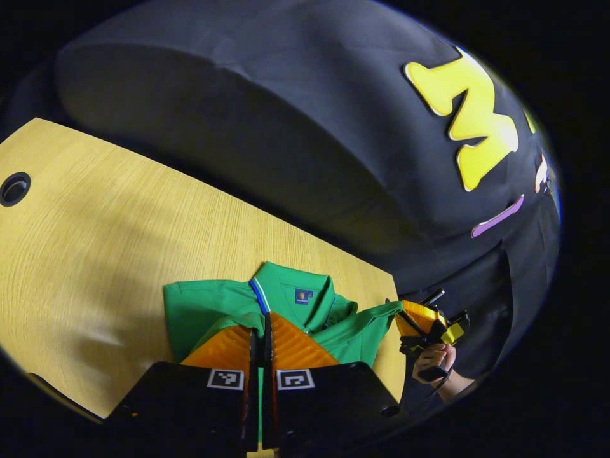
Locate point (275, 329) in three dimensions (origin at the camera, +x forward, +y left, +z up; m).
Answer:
(0.114, 0.016, -0.072)

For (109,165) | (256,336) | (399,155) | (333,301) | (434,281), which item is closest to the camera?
(256,336)

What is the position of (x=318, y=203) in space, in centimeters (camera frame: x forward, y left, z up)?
(33.1, -2.3, 4.6)

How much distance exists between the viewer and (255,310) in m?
0.21

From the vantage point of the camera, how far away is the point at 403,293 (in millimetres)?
868

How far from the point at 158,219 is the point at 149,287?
0.292 feet

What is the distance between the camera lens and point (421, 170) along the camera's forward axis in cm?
28.1

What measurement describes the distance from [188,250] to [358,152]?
25.0 cm

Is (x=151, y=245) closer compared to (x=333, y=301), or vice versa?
(x=151, y=245)

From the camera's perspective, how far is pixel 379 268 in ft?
2.02

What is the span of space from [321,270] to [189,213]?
0.24m

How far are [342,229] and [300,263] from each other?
0.427 feet

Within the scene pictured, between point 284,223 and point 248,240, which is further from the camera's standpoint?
point 284,223

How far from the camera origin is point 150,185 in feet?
0.62

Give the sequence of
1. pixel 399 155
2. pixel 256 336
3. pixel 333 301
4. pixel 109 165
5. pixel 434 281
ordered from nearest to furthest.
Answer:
pixel 256 336 → pixel 109 165 → pixel 399 155 → pixel 333 301 → pixel 434 281

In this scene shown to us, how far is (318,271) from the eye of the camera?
0.34 metres

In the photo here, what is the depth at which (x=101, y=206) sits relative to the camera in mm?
129

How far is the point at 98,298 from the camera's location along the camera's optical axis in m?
0.09

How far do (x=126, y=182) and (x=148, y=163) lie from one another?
5.3cm

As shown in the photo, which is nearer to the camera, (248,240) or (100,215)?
(100,215)

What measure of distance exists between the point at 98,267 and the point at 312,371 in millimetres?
191

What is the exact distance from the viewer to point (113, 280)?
0.11 m

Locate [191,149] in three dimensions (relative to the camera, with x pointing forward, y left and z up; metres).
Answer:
(0.213, 0.140, 0.119)
